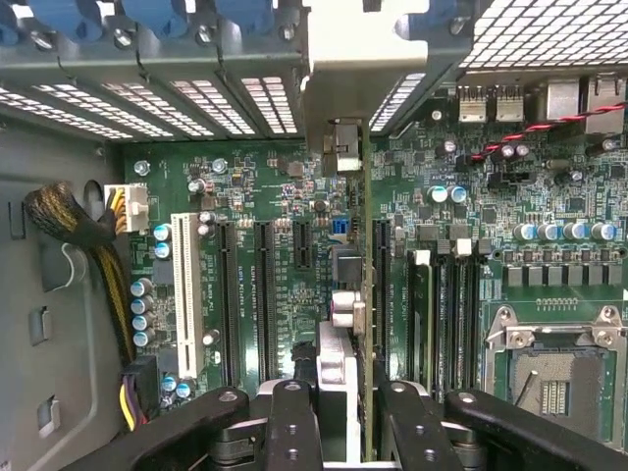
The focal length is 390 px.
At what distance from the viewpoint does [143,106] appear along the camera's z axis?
0.447 feet

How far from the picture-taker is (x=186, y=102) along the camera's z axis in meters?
0.133

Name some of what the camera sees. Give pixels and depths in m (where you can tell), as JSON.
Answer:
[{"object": "gpu", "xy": [366, 255]}, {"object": "blue slot clips", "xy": [69, 17], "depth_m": 0.085}]

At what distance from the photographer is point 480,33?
0.131m

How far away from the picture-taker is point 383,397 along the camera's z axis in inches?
4.13

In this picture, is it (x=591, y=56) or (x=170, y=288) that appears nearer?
(x=591, y=56)

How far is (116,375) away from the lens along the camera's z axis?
209 millimetres

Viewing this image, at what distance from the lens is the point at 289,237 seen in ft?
0.682

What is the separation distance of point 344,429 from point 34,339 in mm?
127

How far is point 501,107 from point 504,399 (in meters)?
0.155

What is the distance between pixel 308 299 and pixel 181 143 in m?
0.108

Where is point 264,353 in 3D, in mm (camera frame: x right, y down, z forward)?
(-27, 62, 212)

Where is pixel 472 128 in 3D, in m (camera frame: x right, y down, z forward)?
(0.083, -0.059, 0.201)

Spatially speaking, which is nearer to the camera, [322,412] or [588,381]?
[322,412]

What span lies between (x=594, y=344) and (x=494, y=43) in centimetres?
17.0

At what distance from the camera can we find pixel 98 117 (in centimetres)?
14.6

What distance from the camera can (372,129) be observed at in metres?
0.186
